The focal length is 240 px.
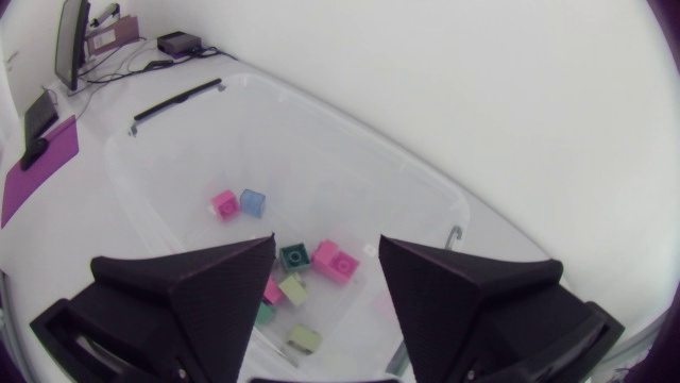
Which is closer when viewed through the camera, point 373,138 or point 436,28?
point 436,28

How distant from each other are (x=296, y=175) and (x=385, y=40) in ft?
1.037

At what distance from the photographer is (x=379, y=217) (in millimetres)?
376

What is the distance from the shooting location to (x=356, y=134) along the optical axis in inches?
20.40

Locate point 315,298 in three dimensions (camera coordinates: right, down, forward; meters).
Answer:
(-0.019, 0.146, 0.271)

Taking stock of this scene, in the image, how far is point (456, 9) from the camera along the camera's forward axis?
0.301 metres

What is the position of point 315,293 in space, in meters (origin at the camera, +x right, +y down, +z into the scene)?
(-0.019, 0.141, 0.276)

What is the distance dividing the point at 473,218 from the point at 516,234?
138mm

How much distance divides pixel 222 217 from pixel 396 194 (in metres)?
0.291

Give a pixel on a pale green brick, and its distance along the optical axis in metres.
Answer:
[303,338], 0.225 metres

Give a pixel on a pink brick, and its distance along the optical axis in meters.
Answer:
(224, 202), 0.296 meters

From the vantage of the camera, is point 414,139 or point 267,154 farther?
point 414,139

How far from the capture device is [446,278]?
0.194ft

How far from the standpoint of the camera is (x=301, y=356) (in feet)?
0.714

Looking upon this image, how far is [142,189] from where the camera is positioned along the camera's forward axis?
311 millimetres

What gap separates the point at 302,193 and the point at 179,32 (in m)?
0.954

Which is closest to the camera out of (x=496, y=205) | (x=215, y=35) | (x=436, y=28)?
(x=436, y=28)

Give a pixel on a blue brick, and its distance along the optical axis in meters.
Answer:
(253, 200), 0.310 meters

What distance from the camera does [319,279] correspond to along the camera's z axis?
28.9 cm

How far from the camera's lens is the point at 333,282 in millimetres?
290
